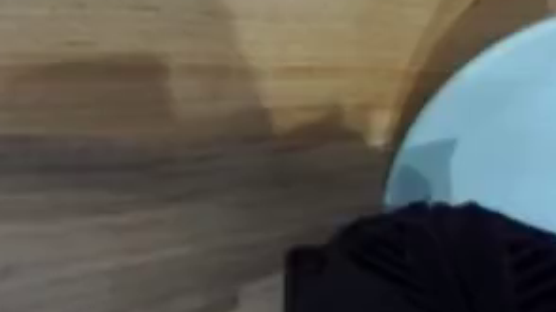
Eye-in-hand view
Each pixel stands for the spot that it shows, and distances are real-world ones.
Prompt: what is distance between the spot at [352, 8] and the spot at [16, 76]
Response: 8.2 centimetres

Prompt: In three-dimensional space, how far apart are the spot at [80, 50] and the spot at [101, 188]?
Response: 3.0 centimetres

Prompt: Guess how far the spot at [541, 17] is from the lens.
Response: 21.9 centimetres

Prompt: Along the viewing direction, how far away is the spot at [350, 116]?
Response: 18.2 centimetres

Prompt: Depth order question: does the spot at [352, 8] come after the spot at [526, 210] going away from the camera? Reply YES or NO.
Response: NO

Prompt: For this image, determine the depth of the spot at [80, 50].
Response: 13.0 centimetres

